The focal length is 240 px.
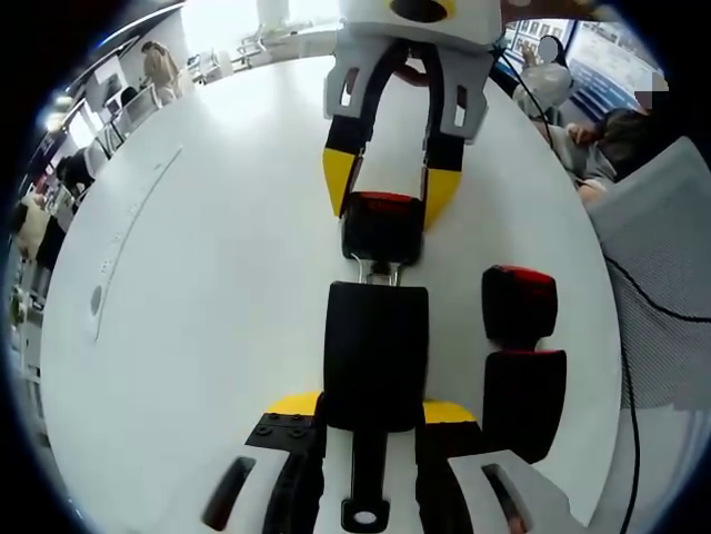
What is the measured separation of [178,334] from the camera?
0.428 feet

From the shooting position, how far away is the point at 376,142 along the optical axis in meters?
0.203

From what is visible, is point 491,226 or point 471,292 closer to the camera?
point 471,292

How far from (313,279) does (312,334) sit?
1.38 inches

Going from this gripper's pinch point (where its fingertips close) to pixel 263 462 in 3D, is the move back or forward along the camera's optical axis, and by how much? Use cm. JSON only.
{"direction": "back", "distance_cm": 6.3}

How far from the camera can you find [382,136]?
209 mm

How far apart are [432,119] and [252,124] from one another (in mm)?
247

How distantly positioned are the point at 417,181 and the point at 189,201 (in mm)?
222

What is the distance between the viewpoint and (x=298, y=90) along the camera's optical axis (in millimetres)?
267

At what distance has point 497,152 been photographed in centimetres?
21.0

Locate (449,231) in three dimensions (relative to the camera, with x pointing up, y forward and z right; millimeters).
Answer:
(39, 164, 63)

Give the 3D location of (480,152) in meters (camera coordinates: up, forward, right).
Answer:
(0.145, 0.206, 0.126)

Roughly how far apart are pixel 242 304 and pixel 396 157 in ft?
0.589

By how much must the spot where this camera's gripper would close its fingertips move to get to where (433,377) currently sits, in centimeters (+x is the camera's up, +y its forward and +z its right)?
(0.4, 1.1, 3.7)

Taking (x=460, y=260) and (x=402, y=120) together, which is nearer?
(x=460, y=260)

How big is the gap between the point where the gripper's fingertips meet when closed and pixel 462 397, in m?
0.056

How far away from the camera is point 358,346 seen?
0.105 m

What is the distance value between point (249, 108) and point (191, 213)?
21.6 centimetres

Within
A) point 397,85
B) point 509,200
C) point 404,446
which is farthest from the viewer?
point 397,85

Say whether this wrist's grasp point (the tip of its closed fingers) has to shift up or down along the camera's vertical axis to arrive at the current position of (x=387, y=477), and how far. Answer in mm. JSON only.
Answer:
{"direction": "down", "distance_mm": 54}

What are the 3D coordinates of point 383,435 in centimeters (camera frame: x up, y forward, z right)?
(-7.8, 10.4, 1.0)

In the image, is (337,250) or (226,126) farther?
(226,126)

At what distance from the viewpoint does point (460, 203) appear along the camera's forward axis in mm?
176

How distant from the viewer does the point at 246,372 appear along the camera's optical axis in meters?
0.125

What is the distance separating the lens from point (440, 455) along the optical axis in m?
0.060

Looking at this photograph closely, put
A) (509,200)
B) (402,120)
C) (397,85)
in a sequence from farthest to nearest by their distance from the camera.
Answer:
(397,85), (402,120), (509,200)

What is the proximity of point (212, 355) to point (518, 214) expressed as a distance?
10.63 inches
